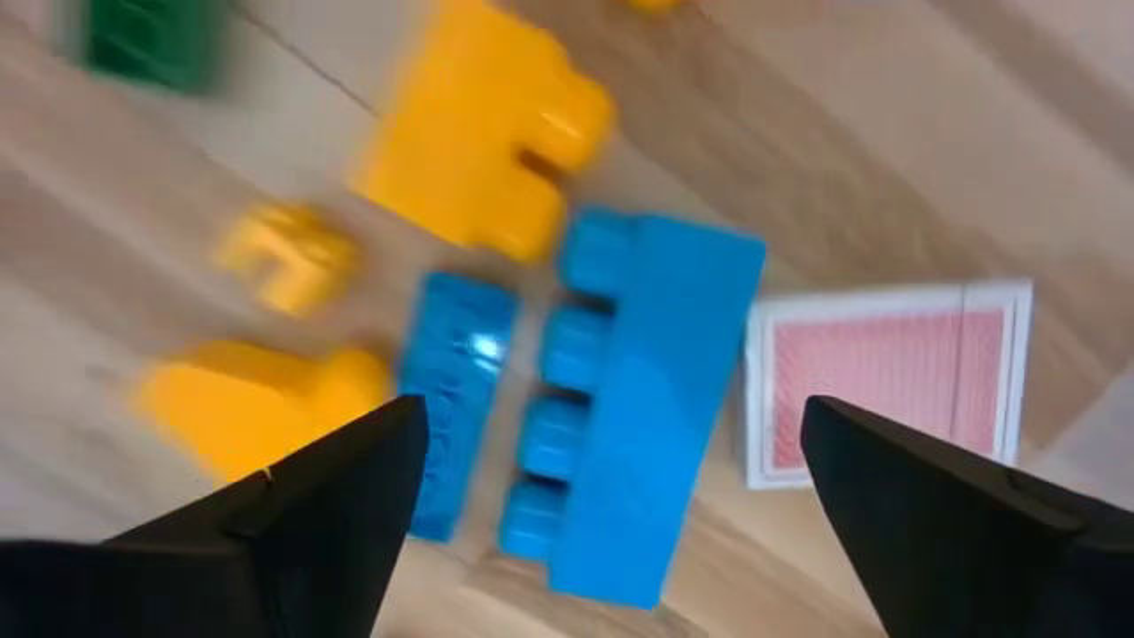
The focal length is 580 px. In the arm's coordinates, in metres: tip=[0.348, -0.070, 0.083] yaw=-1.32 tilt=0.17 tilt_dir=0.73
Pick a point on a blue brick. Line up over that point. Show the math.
Blue brick: at (631, 399)
Going straight down, the gripper lands at: (622, 342)
Gap right in the image ≈ 0.003 m
Gap up in the image ≈ -0.018 m
Image right, in the arm's axes = (cos(yaw), sin(yaw)) = (cos(-1.32), sin(-1.32)) = (0.248, -0.969)
Image up, in the arm's axes = (-sin(yaw), cos(yaw)) = (0.969, 0.248)
Move = gap right × image right + gap up × image up = 0.003 × (0.248, -0.969) + (-0.018) × (0.969, 0.248) = (-0.017, -0.007) m
Target = tip + move = (0.348, -0.070) + (-0.017, -0.007) = (0.331, -0.077) m
Distance to move = √((-0.017)² + (-0.007)²) = 0.018 m
Lined up before the move (within 0.02 m)? 0.018 < 0.02, so yes
